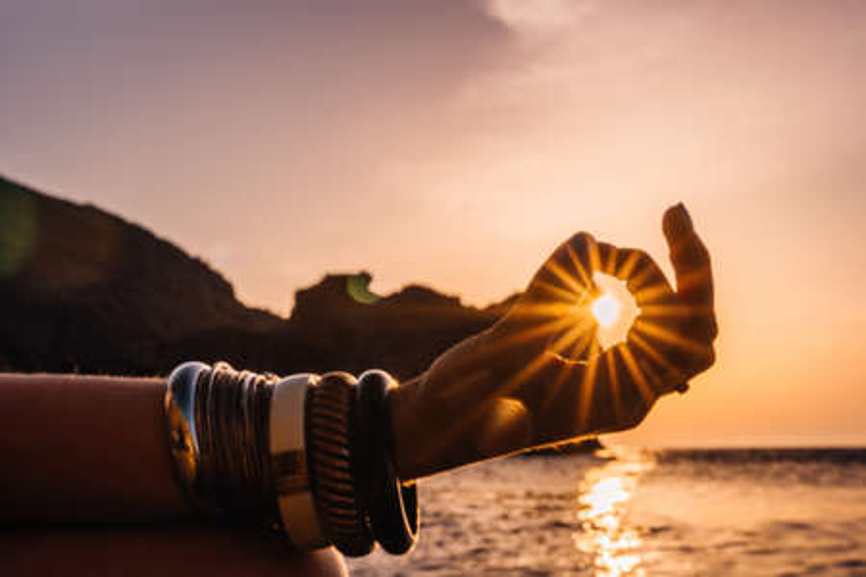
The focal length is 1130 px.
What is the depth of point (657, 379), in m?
0.44
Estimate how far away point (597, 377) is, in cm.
44.4
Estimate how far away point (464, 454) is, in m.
0.46
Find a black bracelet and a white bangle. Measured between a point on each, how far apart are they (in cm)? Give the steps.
Black bracelet: at (335, 464), depth ≈ 44.6 cm
White bangle: at (293, 462), depth ≈ 44.5 cm
Offset in the image plane ≈ 1.7 cm
Depth offset = 44.6 - 44.5 = 0.1 cm
Distance = √(offset in the image plane² + depth offset²) = √(1.7² + 0.1²) = 1.7 cm
